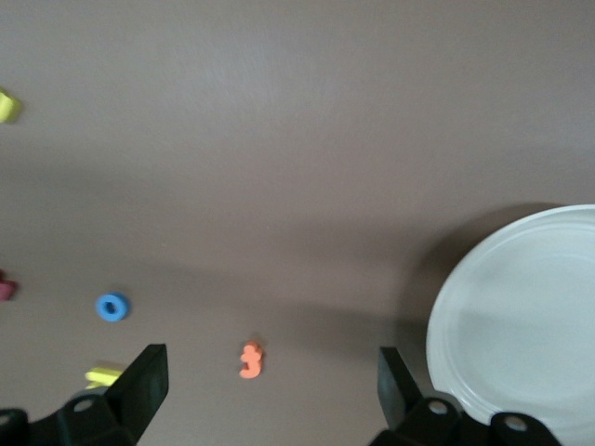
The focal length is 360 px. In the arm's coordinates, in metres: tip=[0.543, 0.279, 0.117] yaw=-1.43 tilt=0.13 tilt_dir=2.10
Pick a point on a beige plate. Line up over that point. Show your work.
Beige plate: at (530, 317)
Spot straight below the gripper: (303, 272)
Error right in the image ≈ 0.173 m
Error up in the image ≈ -0.030 m
Image right, in the arm's axes = (cos(yaw), sin(yaw)) = (cos(-1.43), sin(-1.43)) = (0.140, -0.990)
Image up, in the arm's axes = (-sin(yaw), cos(yaw)) = (0.990, 0.140)
Move = error right × image right + error up × image up = 0.173 × (0.140, -0.990) + (-0.030) × (0.990, 0.140) = (-0.005, -0.175) m
New position = tip + move = (0.543, 0.279) + (-0.005, -0.175) = (0.538, 0.104) m
Distance to move = √((-0.005)² + (-0.175)²) = 0.175 m
Lined up already (within 0.02 m)? 0.175 ≥ 0.02, so no
